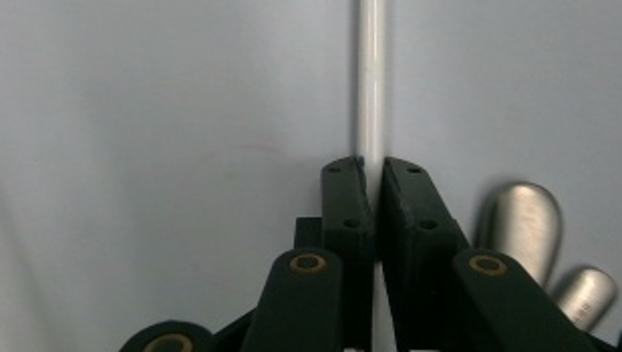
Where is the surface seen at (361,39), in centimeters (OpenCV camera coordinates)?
(1.2, -3.3, 10.5)

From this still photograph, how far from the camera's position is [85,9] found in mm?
109

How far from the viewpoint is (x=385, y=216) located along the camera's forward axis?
91mm

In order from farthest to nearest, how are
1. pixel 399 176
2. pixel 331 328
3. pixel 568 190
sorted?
pixel 568 190, pixel 399 176, pixel 331 328

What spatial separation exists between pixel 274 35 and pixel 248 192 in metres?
0.04

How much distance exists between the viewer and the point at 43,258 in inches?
4.74

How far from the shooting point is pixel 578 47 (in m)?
0.10

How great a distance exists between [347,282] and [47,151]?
8.9 cm

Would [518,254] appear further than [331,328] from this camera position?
Yes

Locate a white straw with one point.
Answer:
(369, 47)

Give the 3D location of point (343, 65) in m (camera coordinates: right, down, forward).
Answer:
(0.008, -0.027, 0.106)

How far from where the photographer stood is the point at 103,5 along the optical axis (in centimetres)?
10.9

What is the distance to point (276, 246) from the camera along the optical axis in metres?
0.12

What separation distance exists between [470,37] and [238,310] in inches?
3.60

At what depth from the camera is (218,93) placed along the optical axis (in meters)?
0.11

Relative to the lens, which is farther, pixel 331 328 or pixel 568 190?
pixel 568 190

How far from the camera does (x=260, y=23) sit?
10.6cm

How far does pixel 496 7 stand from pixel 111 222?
0.11 m
